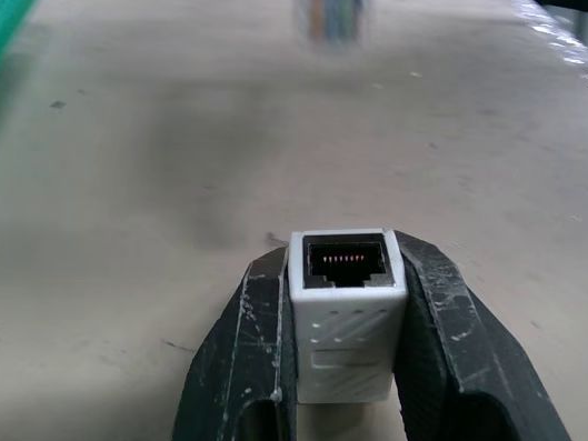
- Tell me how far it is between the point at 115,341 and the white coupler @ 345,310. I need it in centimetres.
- 5.3 centimetres.
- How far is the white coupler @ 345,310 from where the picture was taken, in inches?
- 2.8 inches.
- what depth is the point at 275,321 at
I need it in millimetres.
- 64 millimetres.
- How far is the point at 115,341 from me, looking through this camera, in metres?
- 0.094 metres.
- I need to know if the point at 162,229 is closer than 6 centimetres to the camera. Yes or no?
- No.
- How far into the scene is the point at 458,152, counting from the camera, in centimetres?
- 14.6 centimetres.
